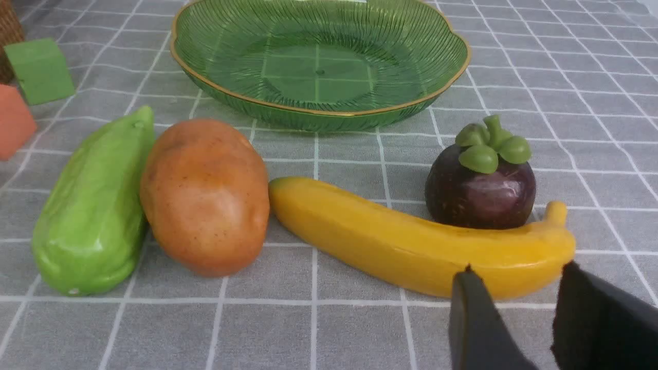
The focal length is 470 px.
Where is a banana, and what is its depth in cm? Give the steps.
Location: (412, 251)
Endpoints: (288, 229), (572, 256)
Span in the image = √((572 - 288)² + (256 - 229)²) = 285 px
Real span ≈ 15.5 cm
Depth = focal length × real span / span in the image = 470 × 15.5 / 285 = 25.6 cm
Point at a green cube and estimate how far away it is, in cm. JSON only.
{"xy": [37, 60], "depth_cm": 34.9}
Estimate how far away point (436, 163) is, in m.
0.285
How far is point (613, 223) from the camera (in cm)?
31.1
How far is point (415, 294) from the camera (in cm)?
25.9
